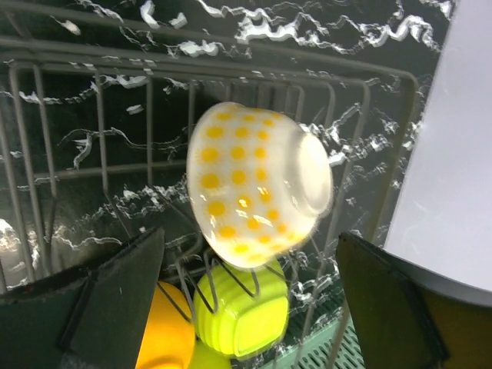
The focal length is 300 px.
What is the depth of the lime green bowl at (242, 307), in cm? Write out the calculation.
True span ≈ 9.0 cm
Edge pixels: (195, 314), (288, 308)
Apparent span = √((288 - 195)² + (314 - 308)²) = 93 px
Depth = focal length · true span / apparent span = 300 · 9.0 / 93 = 29.0 cm
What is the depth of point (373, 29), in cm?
31.8
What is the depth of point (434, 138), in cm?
43.6
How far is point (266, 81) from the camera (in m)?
0.269
